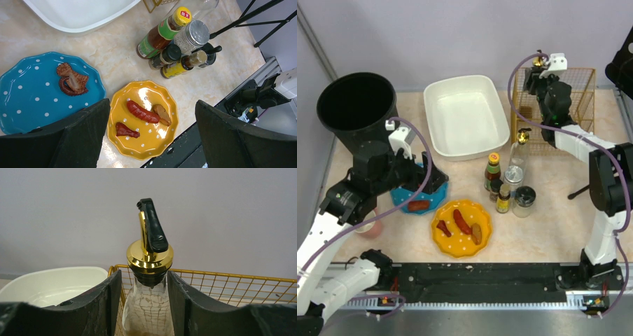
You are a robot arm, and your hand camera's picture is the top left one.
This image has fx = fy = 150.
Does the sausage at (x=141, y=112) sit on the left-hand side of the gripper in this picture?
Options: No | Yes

Yes

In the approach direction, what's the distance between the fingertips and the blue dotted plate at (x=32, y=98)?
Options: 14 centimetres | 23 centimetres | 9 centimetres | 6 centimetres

9 centimetres

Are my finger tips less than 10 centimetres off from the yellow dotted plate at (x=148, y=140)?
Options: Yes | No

No

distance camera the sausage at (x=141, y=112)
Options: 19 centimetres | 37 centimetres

37 centimetres

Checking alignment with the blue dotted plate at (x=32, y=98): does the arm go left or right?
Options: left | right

left

